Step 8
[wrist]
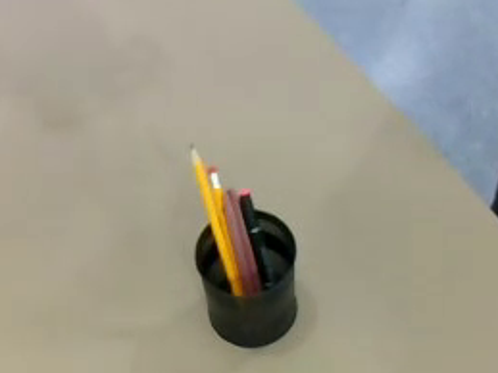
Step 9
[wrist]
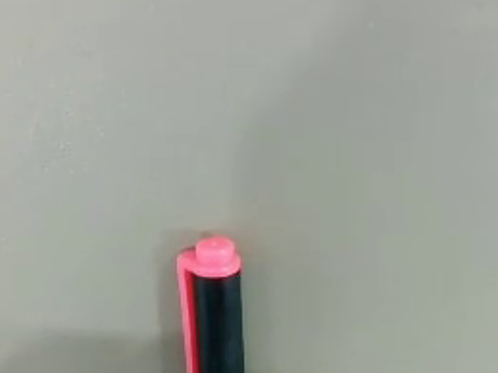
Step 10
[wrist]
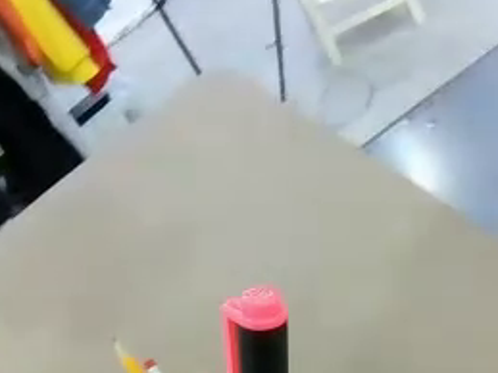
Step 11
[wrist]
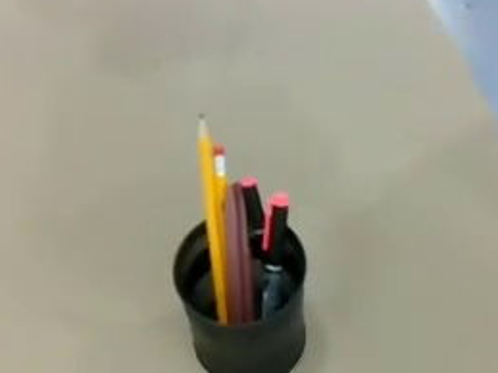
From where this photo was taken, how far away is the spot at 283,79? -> Its depth is about 66.1 cm.
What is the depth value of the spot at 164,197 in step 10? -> It's about 81.4 cm away.
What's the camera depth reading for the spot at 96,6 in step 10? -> About 177.9 cm from the camera.
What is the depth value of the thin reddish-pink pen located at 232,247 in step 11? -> Depth: 43.4 cm.
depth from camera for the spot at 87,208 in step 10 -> 88.8 cm or so.
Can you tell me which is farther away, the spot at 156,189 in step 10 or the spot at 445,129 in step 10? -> My answer is the spot at 445,129 in step 10.
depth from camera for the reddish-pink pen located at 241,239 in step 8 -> Estimated at 57.2 cm.
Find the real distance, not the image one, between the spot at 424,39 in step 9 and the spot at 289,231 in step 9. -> ~5.0 cm
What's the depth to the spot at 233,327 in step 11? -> That's 40.9 cm.
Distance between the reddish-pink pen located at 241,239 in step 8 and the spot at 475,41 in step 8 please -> Just about 188.0 cm.
